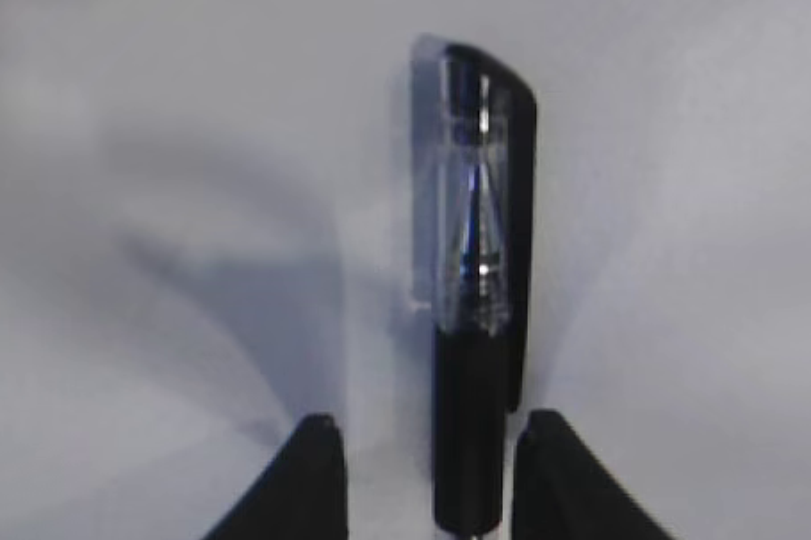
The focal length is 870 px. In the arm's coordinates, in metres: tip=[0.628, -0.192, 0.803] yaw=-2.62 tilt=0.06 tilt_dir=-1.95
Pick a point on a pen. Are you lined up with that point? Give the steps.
Pen: at (485, 163)
Spot straight below the gripper: (424, 425)
Error right in the picture: about 0.008 m
Error up in the picture: about 0.037 m
Picture right, in the arm's axes = (cos(yaw), sin(yaw)) = (cos(-2.62), sin(-2.62)) = (-0.867, -0.498)
Picture up, in the arm's axes = (-sin(yaw), cos(yaw)) = (0.498, -0.867)
Move = error right * picture right + error up * picture up = 0.008 * (-0.867, -0.498) + 0.037 * (0.498, -0.867) = (0.011, -0.036) m
Goal = tip + move = (0.628, -0.192) + (0.011, -0.036) = (0.639, -0.228) m
Distance to move = sqrt(0.011^2 + (-0.036)^2) = 0.038 m
Lined up (within 0.02 m)? 0.038 >= 0.02, so no
